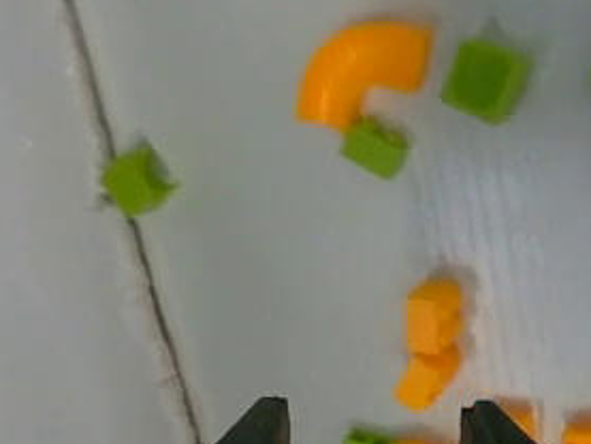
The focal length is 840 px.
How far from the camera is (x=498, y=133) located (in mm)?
216

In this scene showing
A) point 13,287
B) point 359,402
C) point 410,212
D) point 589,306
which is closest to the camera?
point 589,306

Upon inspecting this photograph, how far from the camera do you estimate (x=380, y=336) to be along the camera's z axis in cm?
25.0

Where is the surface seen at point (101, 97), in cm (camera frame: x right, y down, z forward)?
(-6.1, -3.9, 28.1)

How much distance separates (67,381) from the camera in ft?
1.044

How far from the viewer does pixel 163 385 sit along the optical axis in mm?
295

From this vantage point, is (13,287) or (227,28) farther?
(13,287)

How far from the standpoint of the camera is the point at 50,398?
325mm

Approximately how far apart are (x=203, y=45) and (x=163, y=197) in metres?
0.050

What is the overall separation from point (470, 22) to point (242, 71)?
0.071m

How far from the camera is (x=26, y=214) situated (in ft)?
0.999

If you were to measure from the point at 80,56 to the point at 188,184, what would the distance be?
5.2cm

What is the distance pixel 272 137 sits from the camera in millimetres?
252

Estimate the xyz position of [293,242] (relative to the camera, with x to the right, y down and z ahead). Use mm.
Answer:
(0, 6, 258)

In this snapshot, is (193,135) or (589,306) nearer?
(589,306)

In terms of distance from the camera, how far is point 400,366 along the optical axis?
24.9cm

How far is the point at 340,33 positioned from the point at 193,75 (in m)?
0.055

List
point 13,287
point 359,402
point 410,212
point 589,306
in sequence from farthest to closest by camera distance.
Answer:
point 13,287 > point 359,402 > point 410,212 > point 589,306

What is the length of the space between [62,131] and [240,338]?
0.290ft

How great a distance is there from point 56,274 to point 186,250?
0.055m

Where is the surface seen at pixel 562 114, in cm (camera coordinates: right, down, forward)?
(6.6, -2.7, 20.6)

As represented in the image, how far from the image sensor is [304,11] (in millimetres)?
236
